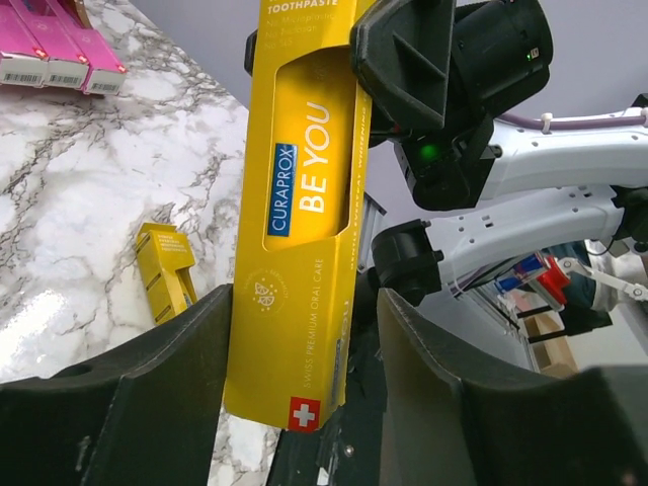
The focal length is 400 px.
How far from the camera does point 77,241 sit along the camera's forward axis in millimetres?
329

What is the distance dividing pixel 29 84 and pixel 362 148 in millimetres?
361

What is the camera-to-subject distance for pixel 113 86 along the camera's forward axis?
1.326 ft

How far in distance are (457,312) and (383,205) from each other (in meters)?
0.25

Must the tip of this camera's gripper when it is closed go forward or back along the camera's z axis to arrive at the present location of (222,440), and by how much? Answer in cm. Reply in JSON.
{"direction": "back", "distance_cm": 3.7}

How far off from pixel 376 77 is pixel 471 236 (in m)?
0.33

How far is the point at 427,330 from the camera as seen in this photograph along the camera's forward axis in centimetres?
9.9

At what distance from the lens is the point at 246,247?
133 mm

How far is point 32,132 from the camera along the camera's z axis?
357mm

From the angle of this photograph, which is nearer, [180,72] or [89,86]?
[89,86]

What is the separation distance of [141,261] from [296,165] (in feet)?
0.88

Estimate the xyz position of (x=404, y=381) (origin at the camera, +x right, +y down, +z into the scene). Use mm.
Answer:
(19, 33, 98)

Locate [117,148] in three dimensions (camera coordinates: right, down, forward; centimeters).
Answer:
(-22.1, -10.6, 41.7)

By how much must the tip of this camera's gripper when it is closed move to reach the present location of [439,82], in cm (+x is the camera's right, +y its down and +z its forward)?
(5.9, -9.6, 3.4)

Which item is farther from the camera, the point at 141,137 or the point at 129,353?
the point at 141,137

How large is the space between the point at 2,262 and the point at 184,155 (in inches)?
9.65

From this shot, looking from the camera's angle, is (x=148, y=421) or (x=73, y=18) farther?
(x=73, y=18)

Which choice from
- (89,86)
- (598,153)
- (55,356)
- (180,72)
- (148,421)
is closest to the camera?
(148,421)

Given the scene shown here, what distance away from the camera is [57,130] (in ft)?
1.24

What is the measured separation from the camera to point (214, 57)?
65.6 cm

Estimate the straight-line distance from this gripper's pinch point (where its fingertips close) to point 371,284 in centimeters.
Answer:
34.1

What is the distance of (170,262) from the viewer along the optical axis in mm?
339

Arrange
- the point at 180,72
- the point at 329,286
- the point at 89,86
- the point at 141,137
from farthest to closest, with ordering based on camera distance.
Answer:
the point at 180,72
the point at 141,137
the point at 89,86
the point at 329,286

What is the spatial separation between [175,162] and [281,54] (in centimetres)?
37.3

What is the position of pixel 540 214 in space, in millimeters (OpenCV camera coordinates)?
(220, -35, 405)

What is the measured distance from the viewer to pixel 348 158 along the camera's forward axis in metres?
0.14

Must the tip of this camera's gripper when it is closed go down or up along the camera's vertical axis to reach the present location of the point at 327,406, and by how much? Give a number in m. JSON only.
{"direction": "down", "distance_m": 0.031}
